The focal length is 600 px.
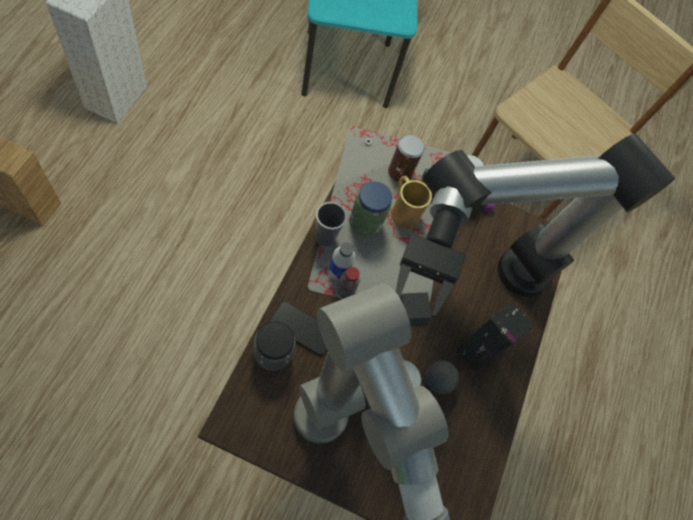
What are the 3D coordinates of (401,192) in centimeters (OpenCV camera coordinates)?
(12.9, -15.7, 139.7)

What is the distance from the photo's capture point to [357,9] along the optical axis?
93.04 inches

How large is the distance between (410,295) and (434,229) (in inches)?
5.71

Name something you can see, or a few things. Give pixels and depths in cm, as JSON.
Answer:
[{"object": "can", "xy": [405, 158], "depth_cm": 143.5}, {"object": "phone", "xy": [301, 327], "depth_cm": 132.5}, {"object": "bottle", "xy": [341, 260], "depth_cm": 130.6}, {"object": "jar", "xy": [370, 209], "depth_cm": 133.6}]

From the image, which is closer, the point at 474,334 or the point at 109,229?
the point at 474,334

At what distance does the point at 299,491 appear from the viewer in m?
2.017

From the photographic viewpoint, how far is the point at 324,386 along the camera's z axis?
0.961 metres

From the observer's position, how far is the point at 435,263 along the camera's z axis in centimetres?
108.1

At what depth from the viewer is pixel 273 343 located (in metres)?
1.210

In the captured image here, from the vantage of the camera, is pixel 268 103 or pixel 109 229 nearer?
pixel 109 229

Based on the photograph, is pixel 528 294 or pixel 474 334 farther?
pixel 528 294

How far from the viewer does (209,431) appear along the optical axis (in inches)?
47.68

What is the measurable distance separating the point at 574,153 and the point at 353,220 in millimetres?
1202

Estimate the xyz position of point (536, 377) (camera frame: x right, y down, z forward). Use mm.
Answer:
(740, 457, 2324)

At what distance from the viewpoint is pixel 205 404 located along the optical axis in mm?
2089

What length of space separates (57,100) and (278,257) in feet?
3.813

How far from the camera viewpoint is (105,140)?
246.6 centimetres

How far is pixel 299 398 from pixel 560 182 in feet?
2.190
